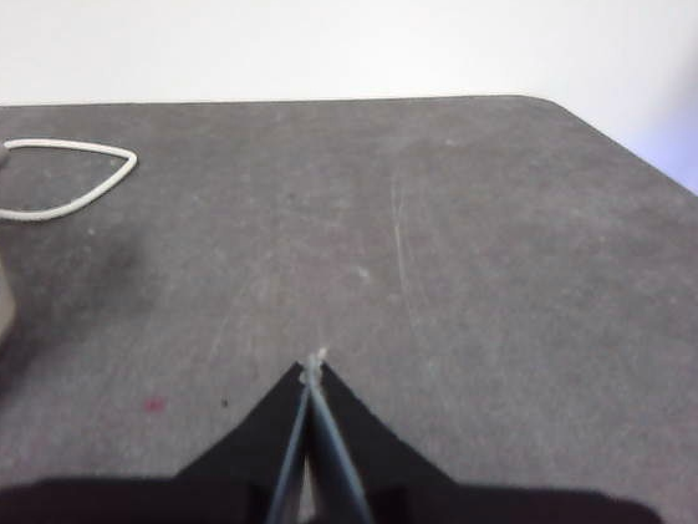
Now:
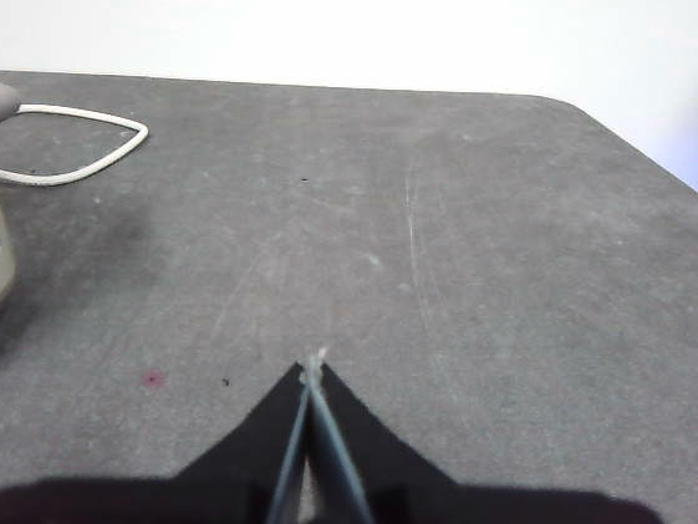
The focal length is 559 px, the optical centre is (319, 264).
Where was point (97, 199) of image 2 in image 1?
[91, 231]
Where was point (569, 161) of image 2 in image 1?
[550, 159]
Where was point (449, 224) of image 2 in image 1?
[435, 231]
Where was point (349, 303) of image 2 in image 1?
[340, 317]
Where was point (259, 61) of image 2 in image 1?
[242, 80]
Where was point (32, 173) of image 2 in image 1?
[26, 209]
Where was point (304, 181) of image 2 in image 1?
[292, 198]
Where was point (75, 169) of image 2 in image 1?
[68, 202]
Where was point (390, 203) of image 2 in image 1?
[376, 214]
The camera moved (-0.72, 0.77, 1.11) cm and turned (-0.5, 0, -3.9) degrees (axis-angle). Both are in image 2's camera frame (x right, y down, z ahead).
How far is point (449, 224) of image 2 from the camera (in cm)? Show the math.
In image 1: (435, 231)
Lens distortion: small
Corrected for the turn = (435, 231) rotated by (0.5, 0, 3.9) degrees = (437, 234)
Shift in x = 437 − 449 = -12 px
Pixels from centre = 437 − 319 = 118 px
Depth = (focal length × move right − pixels from centre × move ahead) / shift = (559 × (-0.72) − 118 × 1.11) / (-12) = (-402.48 − 130.98) / (-12) = -533.46 / (-12) = 44.5 cm
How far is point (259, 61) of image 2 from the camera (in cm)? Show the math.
In image 1: (242, 80)
Lens distortion: small
Corrected for the turn = (242, 80) rotated by (0.5, 0, 3.9) degrees = (255, 70)
Shift in y = 70 − 61 = 9 px, too small to triangulate
Estimated depth ≈ 71.5 cm
